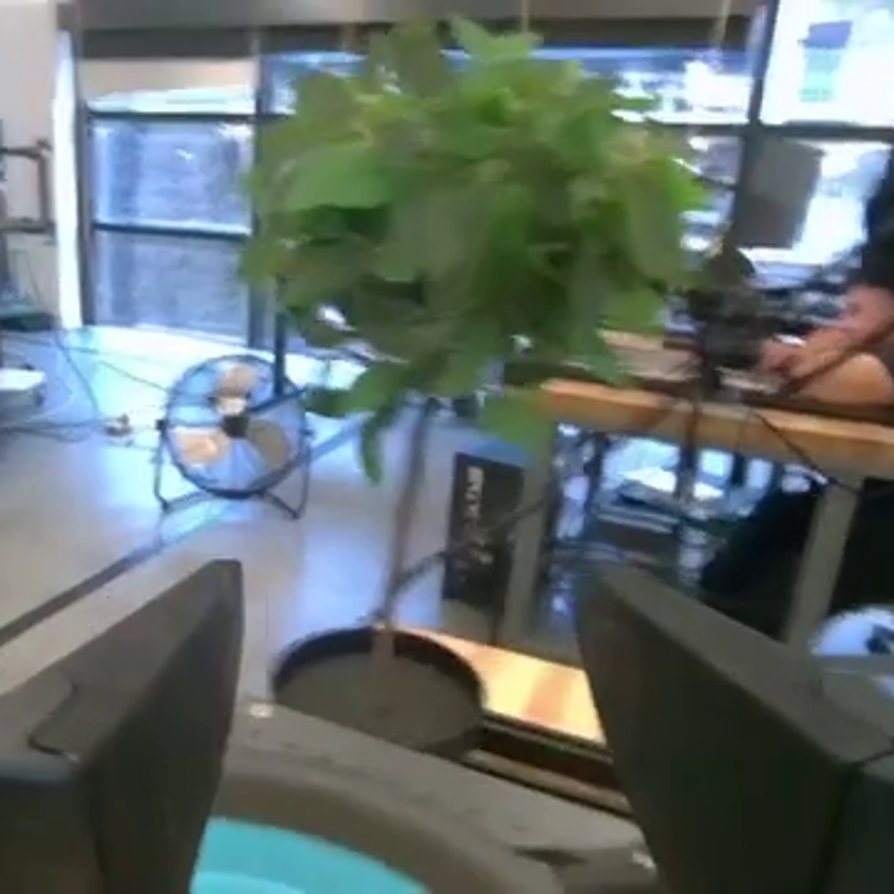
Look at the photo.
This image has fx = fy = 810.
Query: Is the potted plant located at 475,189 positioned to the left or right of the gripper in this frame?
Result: Right.
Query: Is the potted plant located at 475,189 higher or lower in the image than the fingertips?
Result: Higher.
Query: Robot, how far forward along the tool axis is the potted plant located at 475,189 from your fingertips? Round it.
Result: 21 centimeters.
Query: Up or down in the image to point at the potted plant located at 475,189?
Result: Up.
